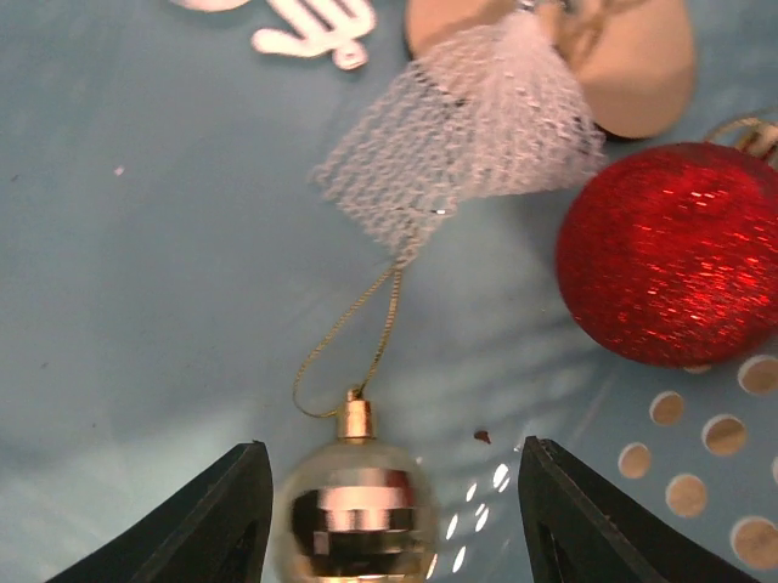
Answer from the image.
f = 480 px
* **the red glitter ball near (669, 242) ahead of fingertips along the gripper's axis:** 1.5 cm.
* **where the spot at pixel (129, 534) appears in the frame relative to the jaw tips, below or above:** Below.
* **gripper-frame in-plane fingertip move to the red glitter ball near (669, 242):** Right 5.2 cm, up 4.3 cm.
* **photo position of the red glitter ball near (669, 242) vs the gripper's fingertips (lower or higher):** Higher.
